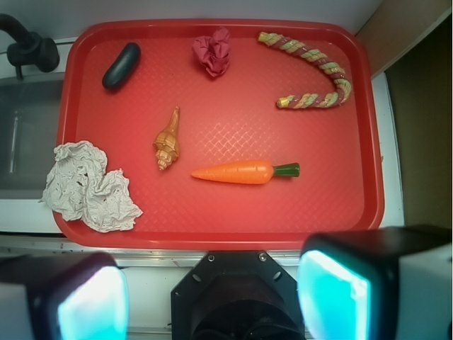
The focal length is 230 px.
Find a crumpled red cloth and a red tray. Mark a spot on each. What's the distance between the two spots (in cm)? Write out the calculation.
Crumpled red cloth: at (214, 52), depth ~ 28.7 cm
Red tray: at (368, 178), depth ~ 29.2 cm
Gap in the image plane ~ 25.3 cm
Depth gap = 29.2 - 28.7 = 0.5 cm
Total distance = sqrt(gap in the image plane**2 + depth gap**2) = sqrt(25.3**2 + 0.5**2) = 25.3 cm
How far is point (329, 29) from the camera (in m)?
0.307
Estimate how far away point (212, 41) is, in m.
0.282
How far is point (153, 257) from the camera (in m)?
0.284
